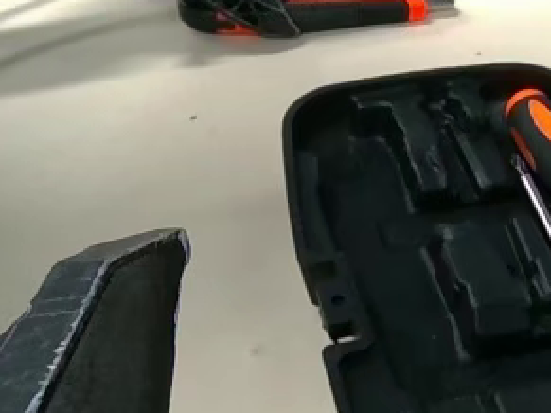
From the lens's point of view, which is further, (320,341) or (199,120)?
(199,120)

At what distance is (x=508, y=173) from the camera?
12.03 inches

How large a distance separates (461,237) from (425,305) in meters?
0.03

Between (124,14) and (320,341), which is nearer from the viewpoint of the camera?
(320,341)

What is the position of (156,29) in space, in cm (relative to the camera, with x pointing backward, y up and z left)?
(-45.1, 10.3, 6.8)

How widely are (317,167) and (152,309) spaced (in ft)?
0.78

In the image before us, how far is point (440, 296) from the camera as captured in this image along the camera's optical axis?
0.27 m

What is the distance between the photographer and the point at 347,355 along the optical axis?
0.810ft

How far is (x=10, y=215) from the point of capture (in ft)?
1.14

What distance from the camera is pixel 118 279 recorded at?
7.9 cm

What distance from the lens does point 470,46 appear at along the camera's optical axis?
419 mm

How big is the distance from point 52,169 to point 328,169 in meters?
0.13

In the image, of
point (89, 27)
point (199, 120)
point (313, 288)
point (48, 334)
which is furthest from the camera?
point (89, 27)

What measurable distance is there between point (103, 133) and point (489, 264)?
206 millimetres

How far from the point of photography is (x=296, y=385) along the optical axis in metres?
0.27

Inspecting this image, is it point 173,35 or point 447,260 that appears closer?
point 447,260

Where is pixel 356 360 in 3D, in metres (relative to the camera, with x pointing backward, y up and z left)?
(-0.249, -0.052, -0.027)

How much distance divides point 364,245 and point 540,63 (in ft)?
0.60

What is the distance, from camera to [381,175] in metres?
0.32

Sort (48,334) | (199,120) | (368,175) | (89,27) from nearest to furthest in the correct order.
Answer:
1. (48,334)
2. (368,175)
3. (199,120)
4. (89,27)

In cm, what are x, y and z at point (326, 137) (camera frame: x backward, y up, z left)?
(-34.3, 3.1, -2.4)

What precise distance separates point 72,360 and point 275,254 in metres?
0.25

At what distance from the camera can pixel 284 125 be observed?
32.9 cm
